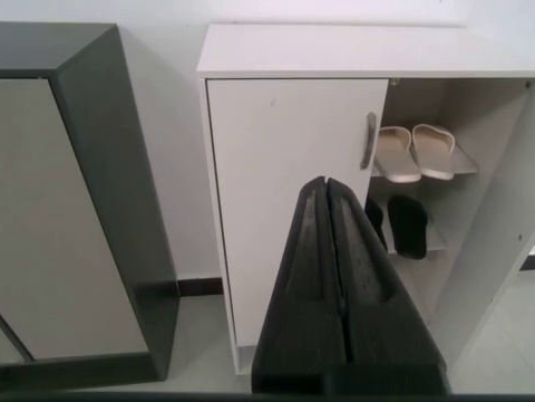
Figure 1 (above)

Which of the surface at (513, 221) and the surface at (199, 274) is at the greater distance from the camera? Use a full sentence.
Of the surface at (513, 221) and the surface at (199, 274), the one farther from the camera is the surface at (199, 274).
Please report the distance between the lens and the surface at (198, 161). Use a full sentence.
The scene depth at the surface at (198, 161) is 93.9 cm.
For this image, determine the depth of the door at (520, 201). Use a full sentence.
The distance between the lens and the door at (520, 201) is 59.7 cm.
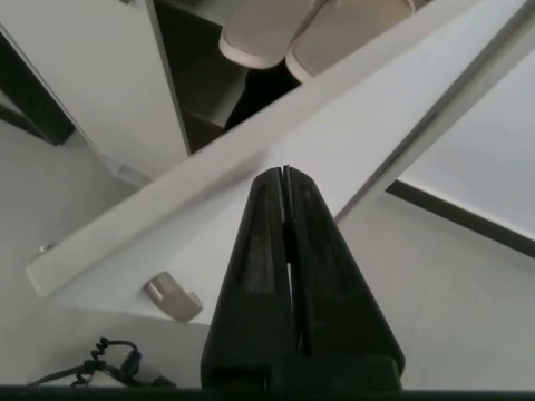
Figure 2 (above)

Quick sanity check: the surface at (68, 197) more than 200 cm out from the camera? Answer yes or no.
no
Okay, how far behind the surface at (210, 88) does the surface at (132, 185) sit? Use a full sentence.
From the camera, the surface at (132, 185) is more distant than the surface at (210, 88) by 34.4 cm.
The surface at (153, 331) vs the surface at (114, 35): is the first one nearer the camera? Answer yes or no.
no
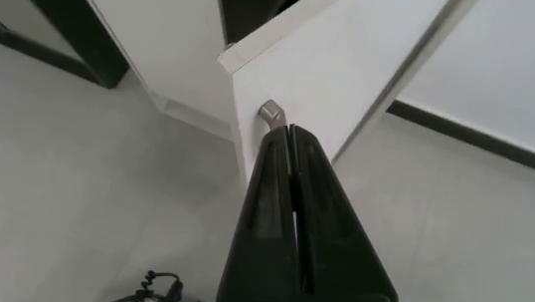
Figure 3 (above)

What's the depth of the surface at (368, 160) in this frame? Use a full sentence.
The estimated depth of the surface at (368, 160) from the camera is 105.1 cm.
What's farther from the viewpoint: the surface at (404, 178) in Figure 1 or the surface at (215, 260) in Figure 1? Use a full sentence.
Ranking the surface at (404, 178) in Figure 1 and the surface at (215, 260) in Figure 1 by depth, the farther comes out as the surface at (215, 260) in Figure 1.
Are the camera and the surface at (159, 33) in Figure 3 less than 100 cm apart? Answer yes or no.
yes
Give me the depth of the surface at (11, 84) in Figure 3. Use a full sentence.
The camera sees the surface at (11, 84) in Figure 3 at a depth of 114.1 cm.
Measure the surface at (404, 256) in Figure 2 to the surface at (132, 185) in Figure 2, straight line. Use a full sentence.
The estimated distance from the surface at (132, 185) in Figure 2 to the surface at (404, 256) in Figure 2 is 79.1 cm.
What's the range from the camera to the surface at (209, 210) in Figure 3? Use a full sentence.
The scene depth at the surface at (209, 210) in Figure 3 is 101.0 cm.
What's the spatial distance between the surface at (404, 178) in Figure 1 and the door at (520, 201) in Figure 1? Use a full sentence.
The actual distance between the surface at (404, 178) in Figure 1 and the door at (520, 201) in Figure 1 is close to 20.0 cm.
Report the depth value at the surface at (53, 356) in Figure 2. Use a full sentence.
The range from the camera to the surface at (53, 356) in Figure 2 is 88.6 cm.
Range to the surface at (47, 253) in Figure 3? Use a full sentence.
From where the picture was taken, the surface at (47, 253) in Figure 3 is about 97.4 cm away.
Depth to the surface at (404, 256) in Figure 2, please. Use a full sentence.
Measured from the camera, the surface at (404, 256) in Figure 2 is 101.8 cm away.
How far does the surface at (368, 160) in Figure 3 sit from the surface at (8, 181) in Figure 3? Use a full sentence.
The actual distance between the surface at (8, 181) in Figure 3 and the surface at (368, 160) in Figure 3 is close to 117.6 cm.
